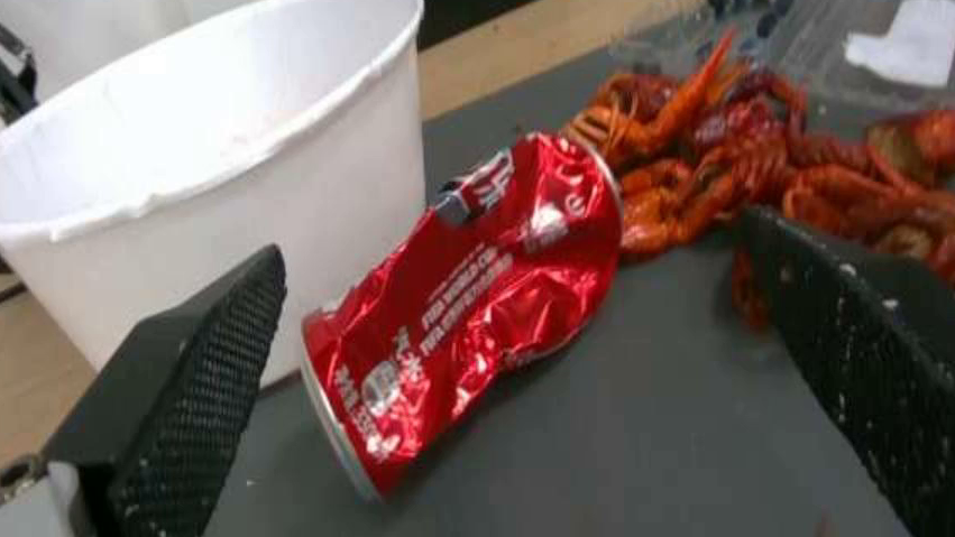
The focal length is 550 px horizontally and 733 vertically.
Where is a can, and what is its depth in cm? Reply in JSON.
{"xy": [462, 309], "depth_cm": 19.2}
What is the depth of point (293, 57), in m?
0.358
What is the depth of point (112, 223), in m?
0.180
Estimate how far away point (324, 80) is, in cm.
34.7
